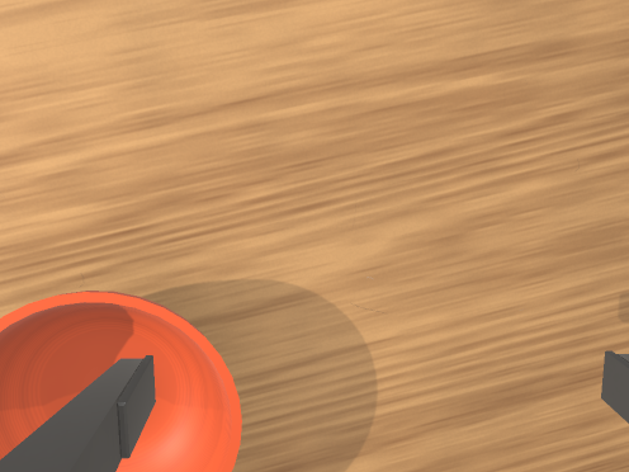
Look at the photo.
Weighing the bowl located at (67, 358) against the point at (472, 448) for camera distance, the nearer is the bowl located at (67, 358).
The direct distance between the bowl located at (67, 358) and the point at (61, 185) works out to 0.056 meters.
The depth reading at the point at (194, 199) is 0.185 meters.
